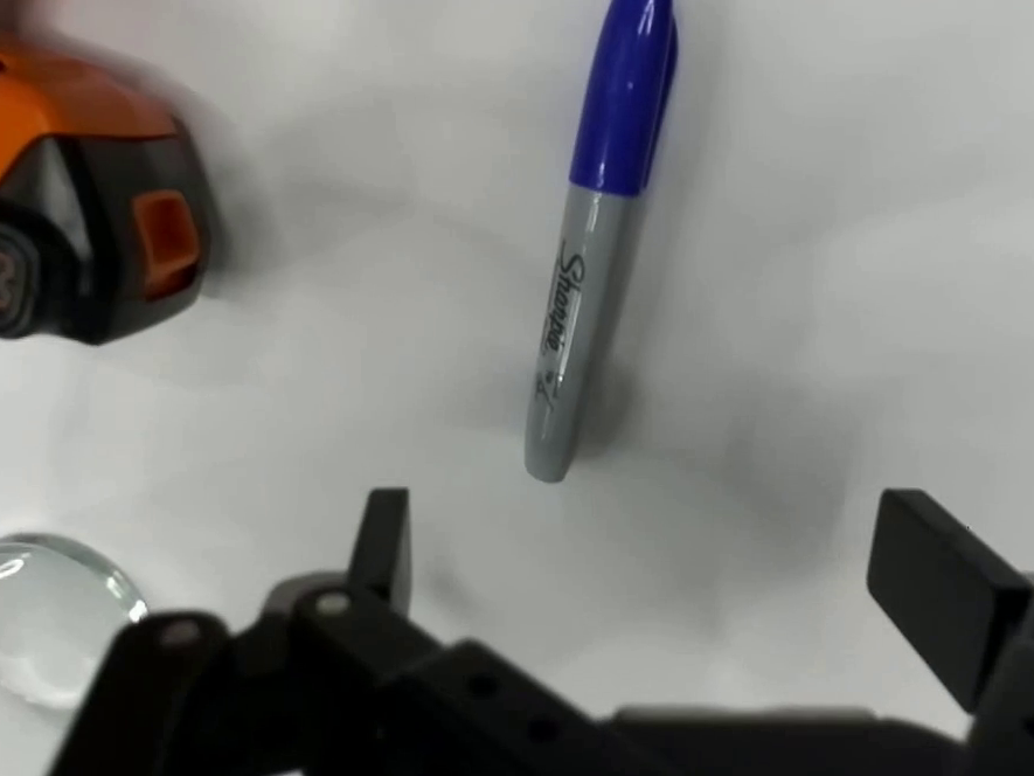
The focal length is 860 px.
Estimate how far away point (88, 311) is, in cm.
18.7
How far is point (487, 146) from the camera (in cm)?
22.5
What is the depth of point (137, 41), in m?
0.23
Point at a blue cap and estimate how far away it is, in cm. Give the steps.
Position in the image: (635, 66)
Edges: (588, 84), (666, 103)
Size in the image = √((666 − 588)² + (103 − 84)²) = 80 px
Actual size ≈ 2.0 cm
Depth = focal length × actual size / size in the image = 860 × 2.0 / 80 = 21.5 cm
